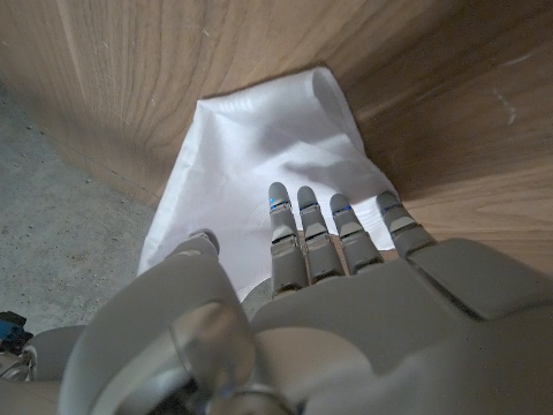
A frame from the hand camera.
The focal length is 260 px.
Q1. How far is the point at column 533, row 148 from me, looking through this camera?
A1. The depth of the point at column 533, row 148 is 4.0 inches.

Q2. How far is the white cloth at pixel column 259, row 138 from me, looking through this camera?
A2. The depth of the white cloth at pixel column 259, row 138 is 6.1 inches.

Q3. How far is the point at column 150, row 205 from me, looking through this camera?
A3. The depth of the point at column 150, row 205 is 24.2 inches.

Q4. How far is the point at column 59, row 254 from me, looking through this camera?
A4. The depth of the point at column 59, row 254 is 26.1 inches.

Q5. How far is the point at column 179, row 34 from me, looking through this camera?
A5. The depth of the point at column 179, row 34 is 5.3 inches.

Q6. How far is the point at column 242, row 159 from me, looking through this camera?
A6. The depth of the point at column 242, row 159 is 6.9 inches.

